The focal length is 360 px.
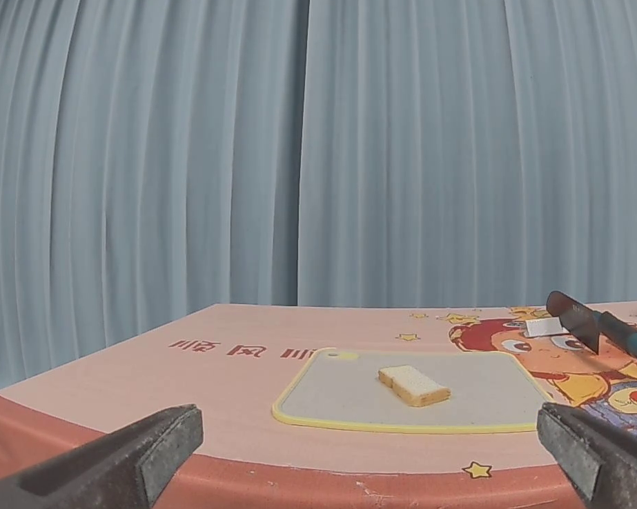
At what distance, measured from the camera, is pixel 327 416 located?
304 millimetres

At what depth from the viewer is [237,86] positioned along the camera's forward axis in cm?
130.6

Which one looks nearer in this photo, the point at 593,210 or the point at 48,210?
the point at 593,210

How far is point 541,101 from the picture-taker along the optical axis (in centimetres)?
116.1

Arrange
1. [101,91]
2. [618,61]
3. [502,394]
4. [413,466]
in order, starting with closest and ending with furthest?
[413,466]
[502,394]
[618,61]
[101,91]

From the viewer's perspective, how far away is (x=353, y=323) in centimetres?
65.0

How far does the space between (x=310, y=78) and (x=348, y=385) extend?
1.186 m

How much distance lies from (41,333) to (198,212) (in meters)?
1.103

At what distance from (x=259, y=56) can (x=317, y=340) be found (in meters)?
1.208

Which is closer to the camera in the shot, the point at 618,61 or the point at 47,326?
the point at 618,61

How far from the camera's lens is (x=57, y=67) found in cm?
149.1

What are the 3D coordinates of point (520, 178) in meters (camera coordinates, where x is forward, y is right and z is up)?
(1.179, 0.731, 0.276)

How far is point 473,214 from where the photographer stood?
1208 millimetres

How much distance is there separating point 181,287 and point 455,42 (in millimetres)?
1444

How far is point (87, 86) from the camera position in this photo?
1450 mm

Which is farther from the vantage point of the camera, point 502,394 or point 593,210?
point 593,210

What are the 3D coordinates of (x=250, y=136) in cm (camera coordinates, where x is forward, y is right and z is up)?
(132.4, -26.3, 44.4)

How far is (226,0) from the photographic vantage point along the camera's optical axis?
134.0cm

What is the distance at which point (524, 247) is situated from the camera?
118.3cm

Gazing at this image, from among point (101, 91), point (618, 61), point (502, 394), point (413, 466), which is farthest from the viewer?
point (101, 91)

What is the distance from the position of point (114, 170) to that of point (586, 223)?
6.375ft

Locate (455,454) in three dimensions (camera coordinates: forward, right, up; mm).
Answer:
(233, 96, -148)

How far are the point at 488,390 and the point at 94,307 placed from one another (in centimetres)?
165.1
